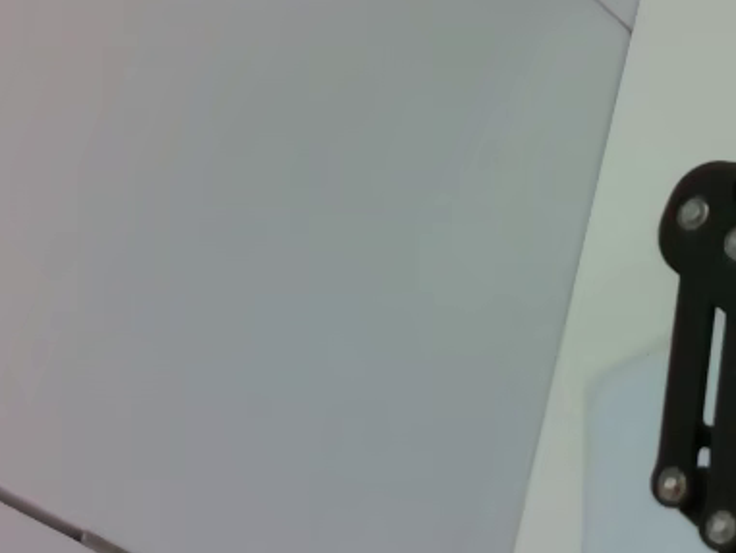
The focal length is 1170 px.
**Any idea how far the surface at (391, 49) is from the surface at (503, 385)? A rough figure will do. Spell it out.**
sixteen centimetres

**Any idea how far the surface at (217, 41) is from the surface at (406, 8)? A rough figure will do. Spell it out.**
eleven centimetres

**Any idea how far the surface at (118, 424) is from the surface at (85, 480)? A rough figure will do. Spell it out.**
two centimetres

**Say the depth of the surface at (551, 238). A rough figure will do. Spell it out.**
fifty-six centimetres

